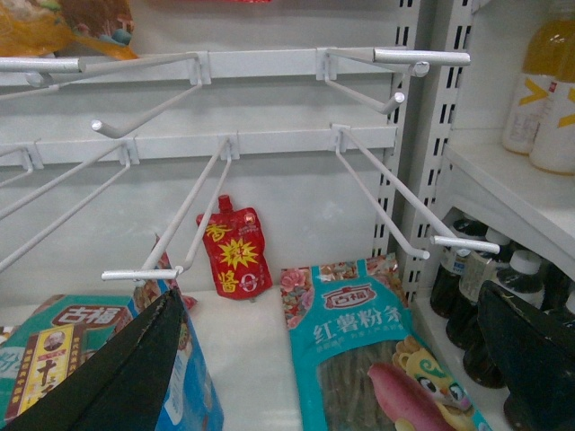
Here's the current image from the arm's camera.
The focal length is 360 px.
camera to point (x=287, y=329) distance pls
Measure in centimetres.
53.9 cm

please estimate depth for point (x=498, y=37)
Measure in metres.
0.463 m

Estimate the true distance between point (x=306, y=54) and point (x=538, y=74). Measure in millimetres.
278 mm

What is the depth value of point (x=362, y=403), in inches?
15.4 in

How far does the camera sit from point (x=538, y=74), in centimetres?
42.9 cm

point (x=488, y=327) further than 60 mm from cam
yes

